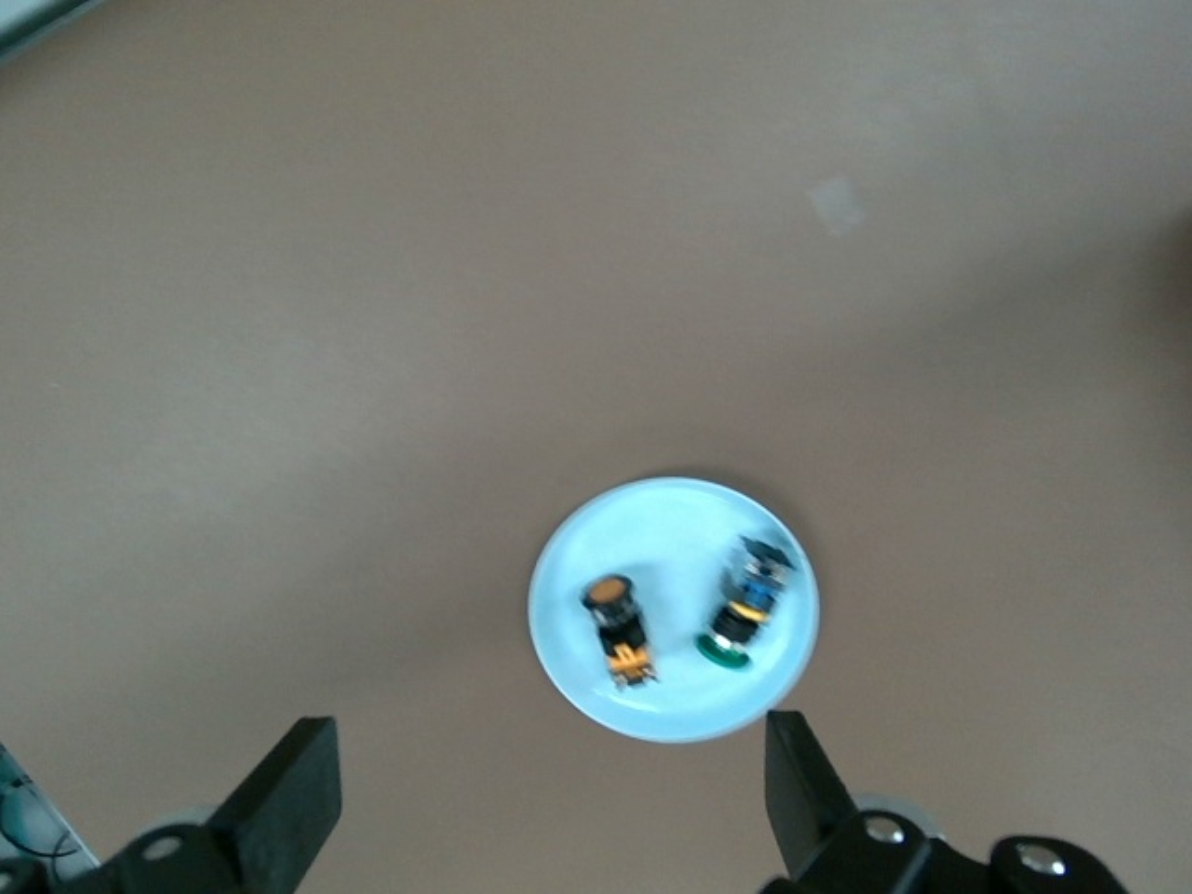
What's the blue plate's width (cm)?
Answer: Looks like 18.7 centimeters.
